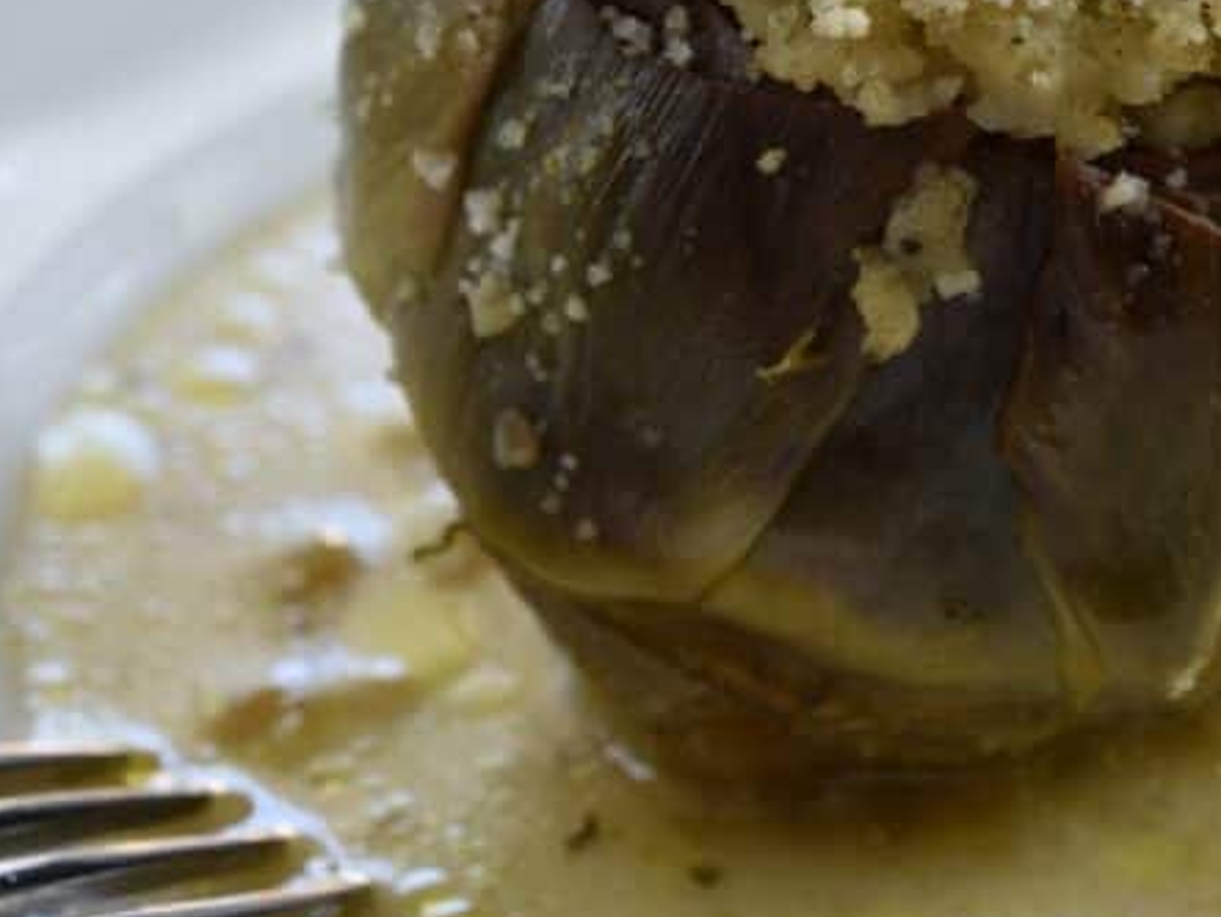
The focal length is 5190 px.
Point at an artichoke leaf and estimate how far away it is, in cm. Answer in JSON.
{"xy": [645, 307], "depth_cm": 35.5}
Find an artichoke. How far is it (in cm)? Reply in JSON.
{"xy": [890, 368], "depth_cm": 35.2}
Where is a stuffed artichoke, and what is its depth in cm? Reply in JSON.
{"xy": [965, 139], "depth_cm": 35.0}
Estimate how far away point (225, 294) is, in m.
0.426
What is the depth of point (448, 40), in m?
0.365
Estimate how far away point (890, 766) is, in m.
0.379
